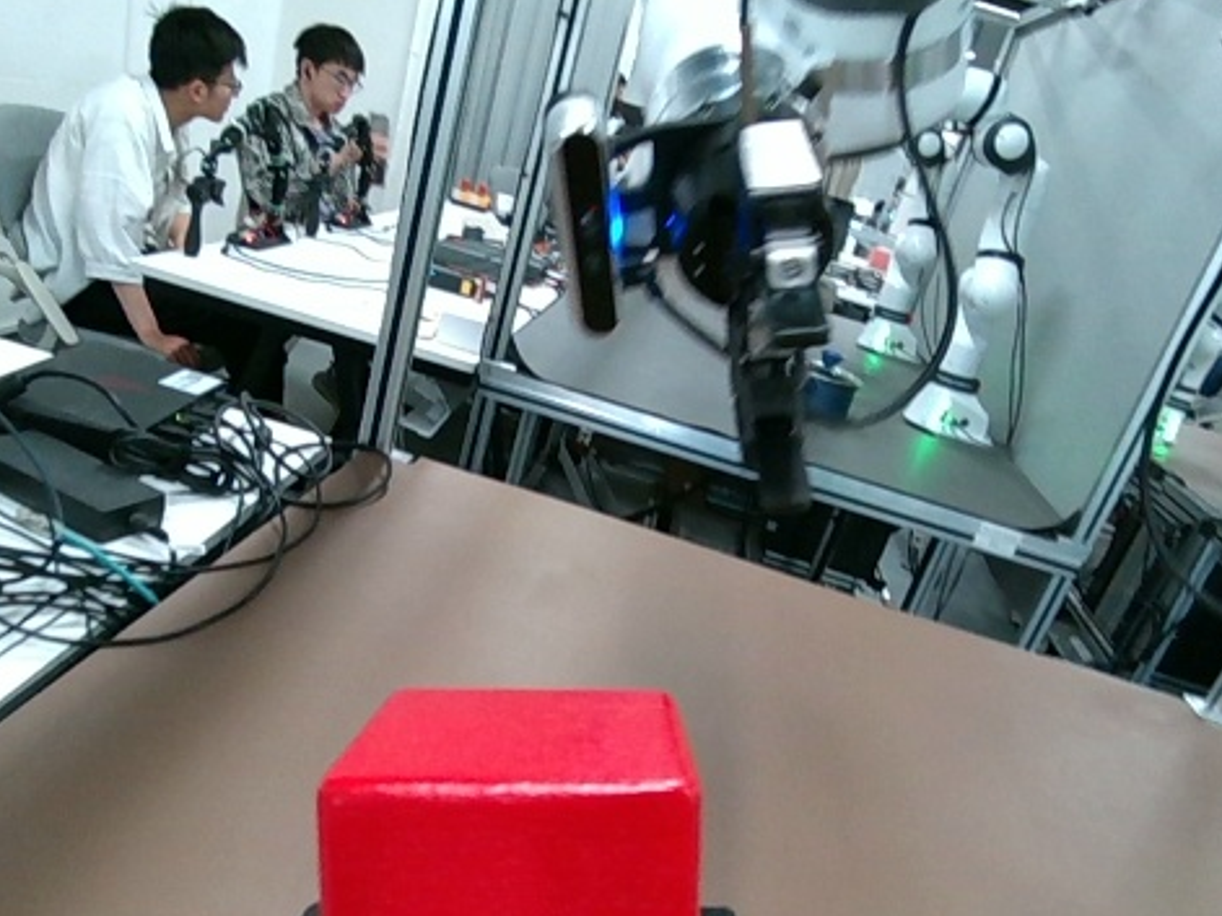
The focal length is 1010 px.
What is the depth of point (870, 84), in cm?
50.1
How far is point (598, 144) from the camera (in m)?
0.49
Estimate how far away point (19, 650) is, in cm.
77.5
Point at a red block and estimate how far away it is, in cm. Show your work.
Location: (507, 829)
Opposite edges: (323, 906), (696, 906)
Span in the image = 696 − 323 = 373 px
Physical span ≈ 4.8 cm
Distance = focal length × physical span / span in the image = 1010 × 4.8 / 373 = 13.0 cm
